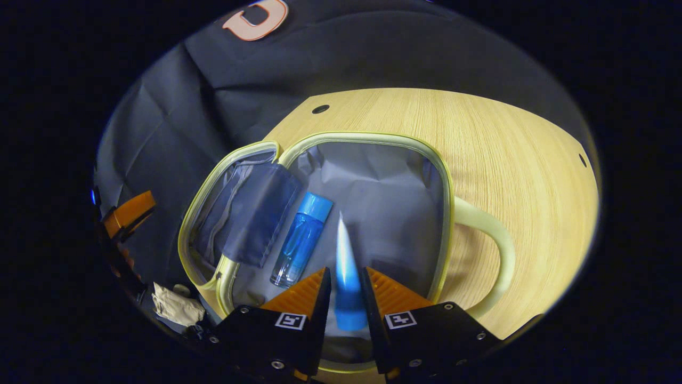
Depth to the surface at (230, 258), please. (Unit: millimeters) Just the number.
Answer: 149
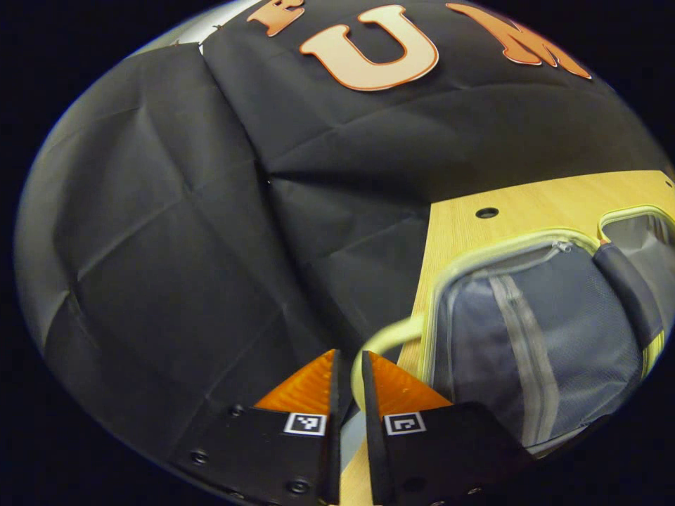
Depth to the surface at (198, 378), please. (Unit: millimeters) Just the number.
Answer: 423
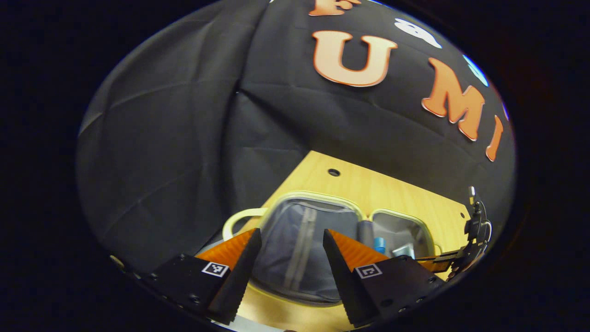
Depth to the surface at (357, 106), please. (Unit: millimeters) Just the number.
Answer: 550
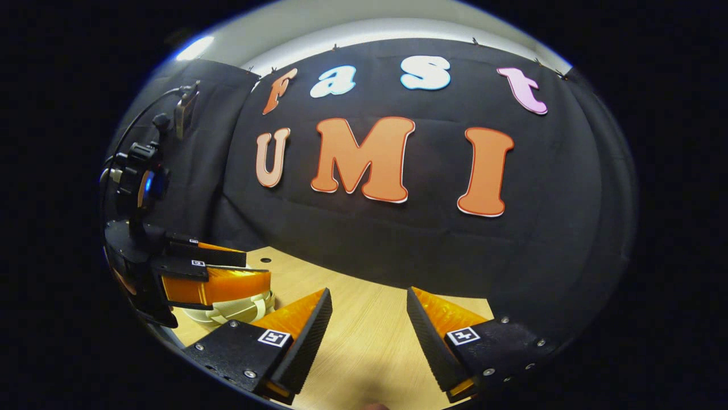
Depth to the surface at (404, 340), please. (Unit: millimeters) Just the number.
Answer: 371
